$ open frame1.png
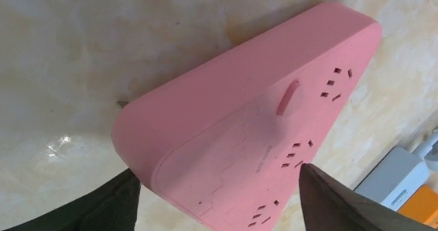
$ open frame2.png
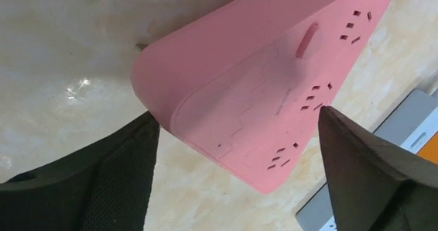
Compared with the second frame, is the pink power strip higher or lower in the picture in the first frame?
lower
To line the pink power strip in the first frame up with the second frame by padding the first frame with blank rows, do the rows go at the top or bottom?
bottom
